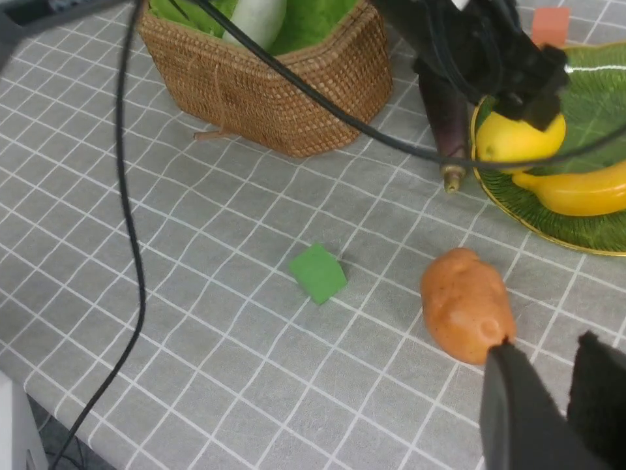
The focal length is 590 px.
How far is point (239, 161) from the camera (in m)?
0.67
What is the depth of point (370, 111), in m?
0.65
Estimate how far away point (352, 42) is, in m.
0.56
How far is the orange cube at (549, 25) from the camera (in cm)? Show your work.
Actual size ≈ 3.6 cm
Edge pixels: (532, 24), (568, 28)
Apparent size = √((568 − 532)² + (28 − 24)²) = 36 px
Distance from the camera = focal length × actual size ÷ apparent size = 590 × 3.6 ÷ 36 = 59.0 cm
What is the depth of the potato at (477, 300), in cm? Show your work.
Actual size ≈ 6.9 cm
Edge pixels: (428, 330), (504, 284)
Apparent size = √((504 − 428)² + (330 − 284)²) = 89 px
Distance from the camera = focal length × actual size ÷ apparent size = 590 × 6.9 ÷ 89 = 45.7 cm
